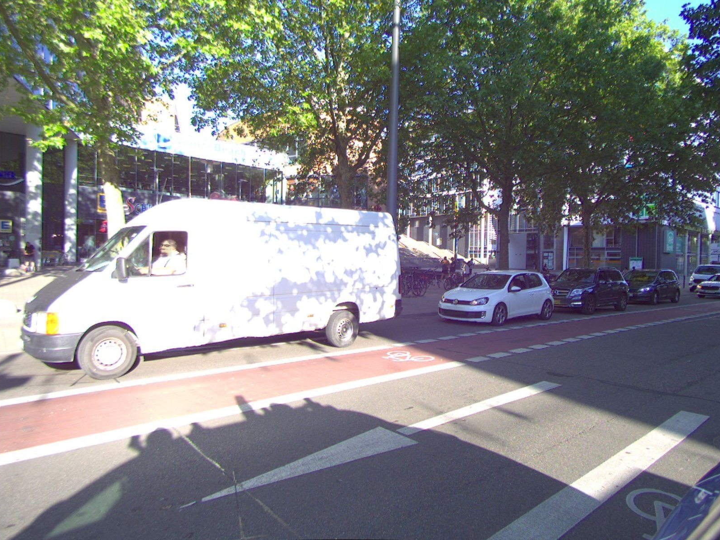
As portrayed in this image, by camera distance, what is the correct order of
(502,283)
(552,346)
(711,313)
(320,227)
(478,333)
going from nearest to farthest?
(320,227) → (552,346) → (478,333) → (502,283) → (711,313)

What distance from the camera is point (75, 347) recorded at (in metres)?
5.92

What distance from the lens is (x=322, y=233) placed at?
26.7ft

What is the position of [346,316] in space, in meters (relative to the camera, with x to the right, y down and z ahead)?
(-0.25, 0.83, 8.45)

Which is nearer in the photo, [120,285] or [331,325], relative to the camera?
[120,285]

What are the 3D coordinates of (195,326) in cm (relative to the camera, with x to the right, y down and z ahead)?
(-244, 80, 655)

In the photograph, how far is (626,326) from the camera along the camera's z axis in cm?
1164

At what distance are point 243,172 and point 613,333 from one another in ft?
144

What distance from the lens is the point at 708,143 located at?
27438 mm

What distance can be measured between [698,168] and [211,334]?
31.4m

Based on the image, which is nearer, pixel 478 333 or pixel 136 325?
pixel 136 325

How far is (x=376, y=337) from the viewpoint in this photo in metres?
9.34

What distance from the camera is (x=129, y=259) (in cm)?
603

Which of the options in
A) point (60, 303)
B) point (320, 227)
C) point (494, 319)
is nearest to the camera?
point (60, 303)

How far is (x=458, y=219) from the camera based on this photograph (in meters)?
33.0

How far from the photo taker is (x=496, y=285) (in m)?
12.4

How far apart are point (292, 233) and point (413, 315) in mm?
6823

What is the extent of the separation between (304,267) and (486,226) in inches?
2682

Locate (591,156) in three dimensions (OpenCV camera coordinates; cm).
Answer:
(1486, -702, 2904)

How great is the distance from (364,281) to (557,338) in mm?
4378

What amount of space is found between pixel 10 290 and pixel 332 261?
16002 millimetres

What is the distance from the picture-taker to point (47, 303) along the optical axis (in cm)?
553

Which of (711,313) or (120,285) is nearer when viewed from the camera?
(120,285)
